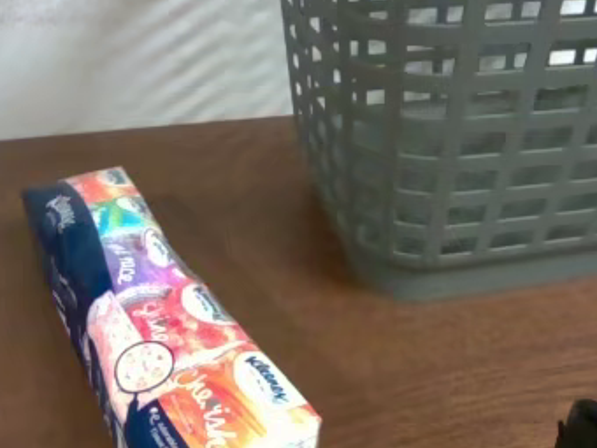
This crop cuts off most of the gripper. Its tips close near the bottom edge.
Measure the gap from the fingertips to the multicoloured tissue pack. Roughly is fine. about 0.14 meters
